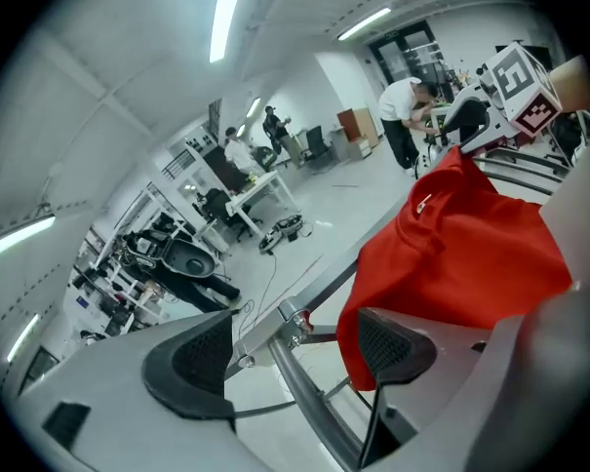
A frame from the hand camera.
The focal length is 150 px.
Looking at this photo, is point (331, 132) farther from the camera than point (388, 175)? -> yes
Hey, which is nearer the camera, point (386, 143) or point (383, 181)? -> Pretty sure it's point (383, 181).
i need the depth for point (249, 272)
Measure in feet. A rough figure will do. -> That's 6ft.
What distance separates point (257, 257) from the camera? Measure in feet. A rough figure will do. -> Close to 7ft.
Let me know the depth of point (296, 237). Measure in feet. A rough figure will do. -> 6ft or so.
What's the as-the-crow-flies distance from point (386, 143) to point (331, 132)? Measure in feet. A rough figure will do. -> Best guess: 4ft.
